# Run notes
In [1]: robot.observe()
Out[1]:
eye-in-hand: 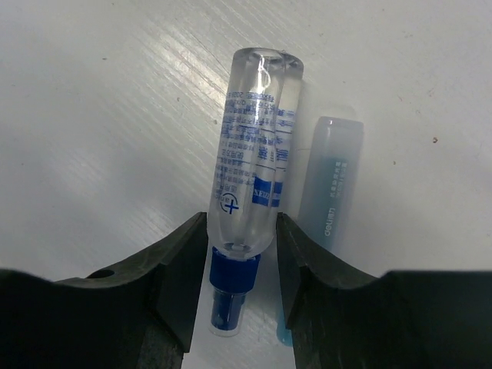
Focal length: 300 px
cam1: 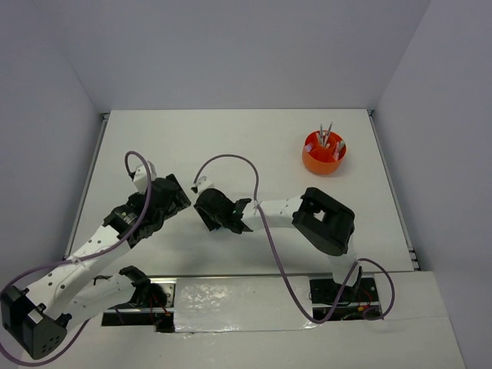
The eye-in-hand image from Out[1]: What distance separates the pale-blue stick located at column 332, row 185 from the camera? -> 14.2 centimetres
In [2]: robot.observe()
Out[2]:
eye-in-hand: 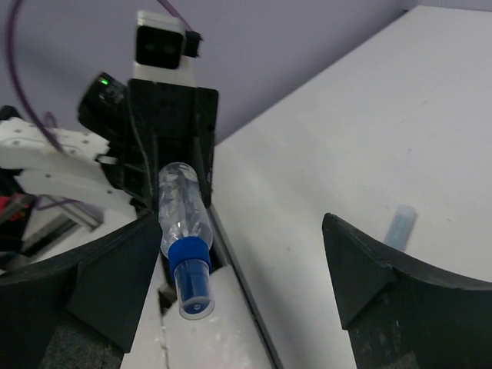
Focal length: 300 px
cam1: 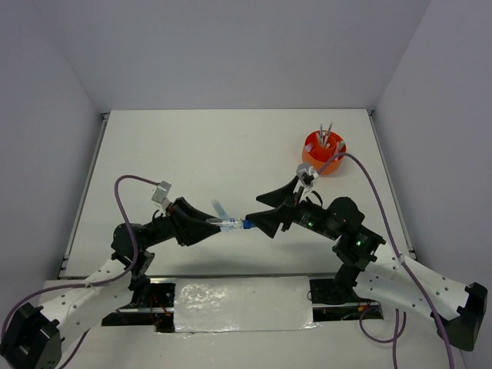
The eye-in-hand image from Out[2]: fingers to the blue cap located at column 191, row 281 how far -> 3.8 centimetres
